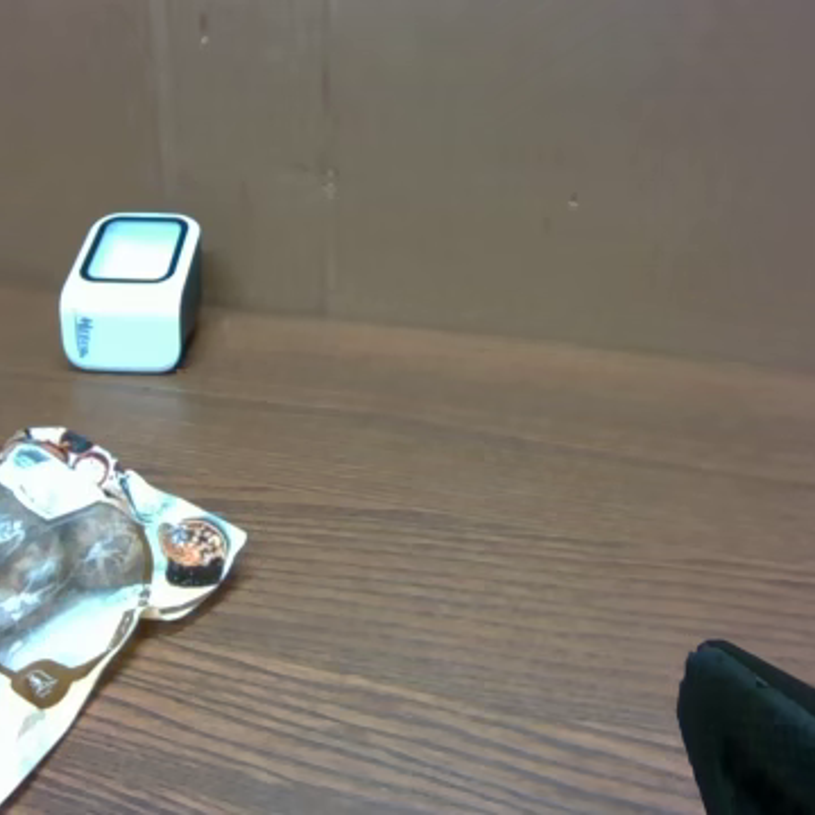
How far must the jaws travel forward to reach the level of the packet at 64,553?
around 198 mm
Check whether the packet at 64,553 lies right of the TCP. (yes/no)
no
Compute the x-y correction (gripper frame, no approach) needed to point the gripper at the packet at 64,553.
left 121 mm, down 126 mm
